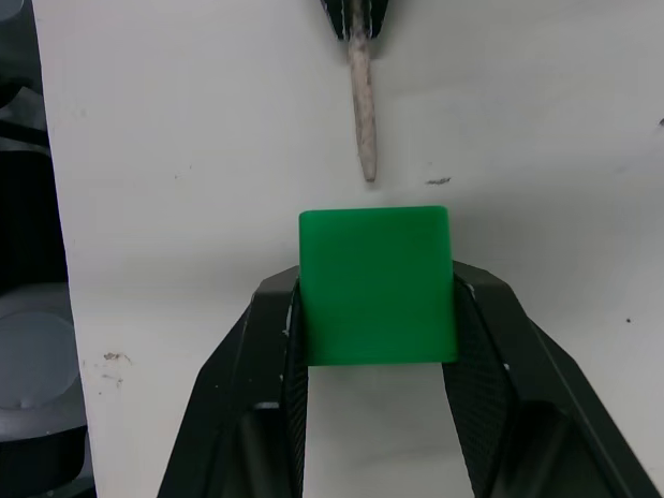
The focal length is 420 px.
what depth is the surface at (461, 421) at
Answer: Roughly 0.078 m.
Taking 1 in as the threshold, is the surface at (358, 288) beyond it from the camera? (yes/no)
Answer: Yes.
